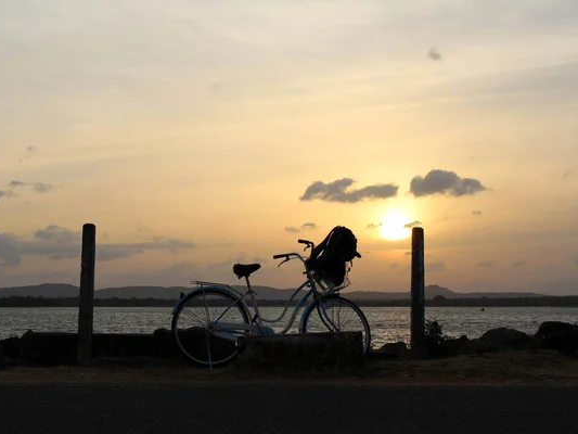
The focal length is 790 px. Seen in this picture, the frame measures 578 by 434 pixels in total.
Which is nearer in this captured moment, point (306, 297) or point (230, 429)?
point (230, 429)

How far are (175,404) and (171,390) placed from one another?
2.96 feet

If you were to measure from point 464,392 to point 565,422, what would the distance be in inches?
58.5

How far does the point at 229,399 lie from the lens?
758cm

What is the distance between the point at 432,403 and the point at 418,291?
6.46m

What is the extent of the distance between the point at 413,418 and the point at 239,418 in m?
1.48

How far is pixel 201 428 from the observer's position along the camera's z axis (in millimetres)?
6339

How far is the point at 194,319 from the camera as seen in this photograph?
36.5 feet

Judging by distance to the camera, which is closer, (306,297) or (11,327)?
(306,297)

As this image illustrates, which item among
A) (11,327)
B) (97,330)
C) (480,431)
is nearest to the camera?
(480,431)

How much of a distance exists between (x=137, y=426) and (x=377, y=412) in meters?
2.09

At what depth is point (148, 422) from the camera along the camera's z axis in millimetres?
6520

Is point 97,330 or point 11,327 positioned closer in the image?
point 97,330

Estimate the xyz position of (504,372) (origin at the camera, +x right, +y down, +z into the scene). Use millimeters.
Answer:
(2830, 2042, 10389)

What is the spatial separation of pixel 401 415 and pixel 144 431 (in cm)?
220

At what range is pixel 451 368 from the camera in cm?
1082

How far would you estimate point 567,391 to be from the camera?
8100mm

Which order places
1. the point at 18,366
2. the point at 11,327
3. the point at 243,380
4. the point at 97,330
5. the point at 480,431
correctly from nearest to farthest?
the point at 480,431 → the point at 243,380 → the point at 18,366 → the point at 97,330 → the point at 11,327

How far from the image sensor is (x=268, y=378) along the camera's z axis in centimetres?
981

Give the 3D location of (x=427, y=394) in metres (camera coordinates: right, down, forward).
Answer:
(1.37, 1.75, 7.80)

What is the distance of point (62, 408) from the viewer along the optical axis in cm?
709

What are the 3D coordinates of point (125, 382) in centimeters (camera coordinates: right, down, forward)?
(-192, 194, 922)

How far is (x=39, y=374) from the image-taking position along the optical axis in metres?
10.6
